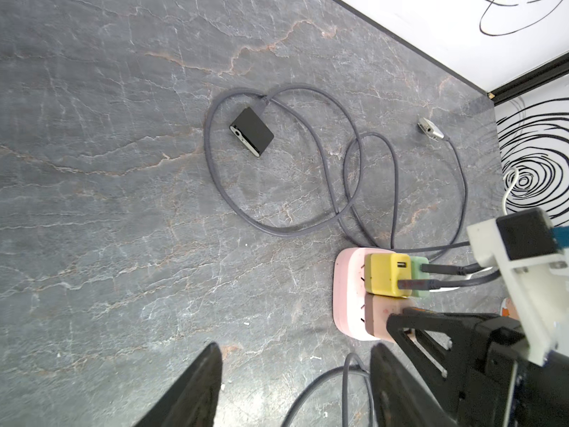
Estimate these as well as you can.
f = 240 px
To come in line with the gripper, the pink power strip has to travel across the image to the left.
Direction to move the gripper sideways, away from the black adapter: right.
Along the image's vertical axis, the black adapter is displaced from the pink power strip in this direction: up.
